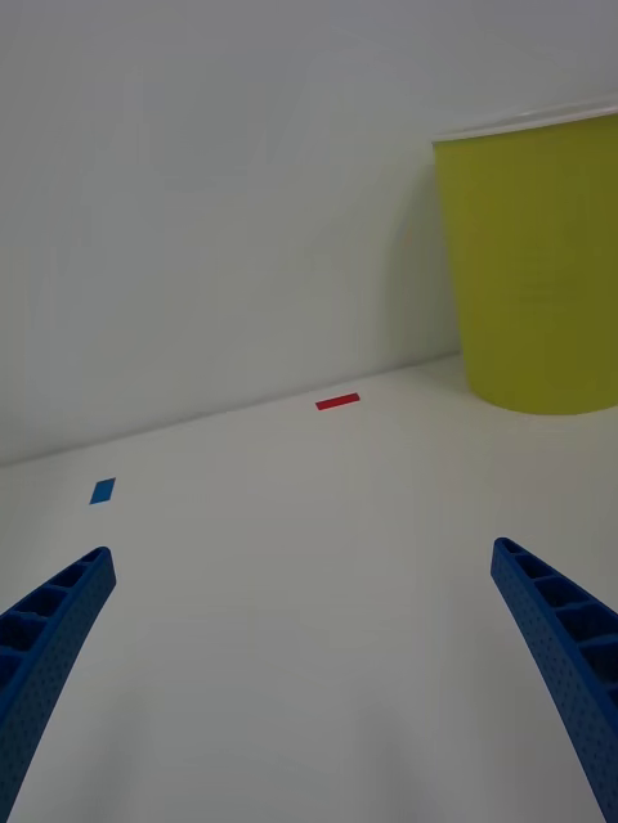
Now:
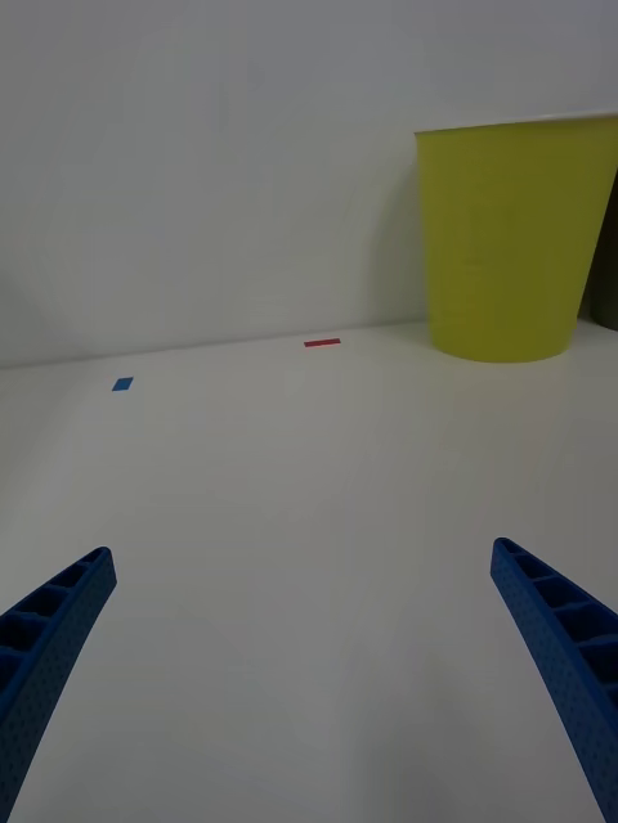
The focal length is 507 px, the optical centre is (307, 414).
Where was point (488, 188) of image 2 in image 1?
[546, 207]
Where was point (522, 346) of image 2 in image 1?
[595, 393]
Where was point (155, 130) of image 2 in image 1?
[101, 174]
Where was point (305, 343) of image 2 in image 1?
[317, 404]
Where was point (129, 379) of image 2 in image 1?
[110, 482]
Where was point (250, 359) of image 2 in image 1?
[254, 436]
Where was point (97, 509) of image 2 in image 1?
[79, 750]
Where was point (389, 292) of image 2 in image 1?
[409, 329]
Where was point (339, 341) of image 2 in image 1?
[357, 397]
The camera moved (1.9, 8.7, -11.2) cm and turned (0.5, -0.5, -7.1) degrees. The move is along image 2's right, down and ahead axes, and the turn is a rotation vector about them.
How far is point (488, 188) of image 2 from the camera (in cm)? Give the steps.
Match in image 1: (546, 207)
Lens distortion: small
Corrected for the turn = (546, 207) rotated by (-0.5, 0.5, 7.1) degrees = (574, 243)
Disparity in x = 574 - 488 = 86 px
Pixels from centre = 574 - 307 = 267 px
Depth = (focal length * move right - pixels from centre * move ahead) / disparity = (507 * 1.9 - 267 * (-11.2)) / 86 = (963.3 - (-2990.4)) / 86 = 3953.7 / 86 = 46.0 cm
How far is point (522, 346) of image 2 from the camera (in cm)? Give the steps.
Match in image 1: (595, 393)
Lens distortion: small
Corrected for the turn = (595, 393) rotated by (-0.5, 0.5, 7.1) degrees = (601, 434)
Disparity in y = 434 - 346 = 88 px
Pixels from centre = 434 - 414 = 20 px
Depth = (focal length * move down - pixels from centre * move ahead) / disparity = (507 * 8.7 - 20 * (-11.2)) / 88 = (4410.9 - (-224)) / 88 = 4634.9 / 88 = 52.7 cm
